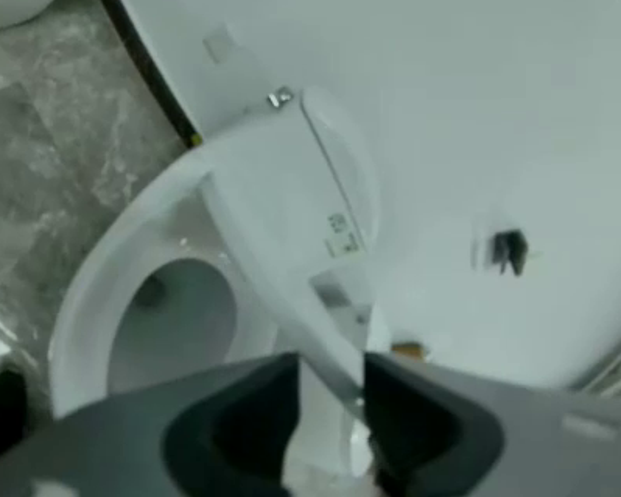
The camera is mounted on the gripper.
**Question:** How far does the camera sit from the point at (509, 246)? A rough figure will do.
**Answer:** About 71 cm.

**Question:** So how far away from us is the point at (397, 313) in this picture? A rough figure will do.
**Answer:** About 122 cm.

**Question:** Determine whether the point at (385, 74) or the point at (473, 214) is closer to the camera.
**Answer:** The point at (385, 74).

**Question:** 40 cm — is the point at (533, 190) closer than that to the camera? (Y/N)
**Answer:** N.

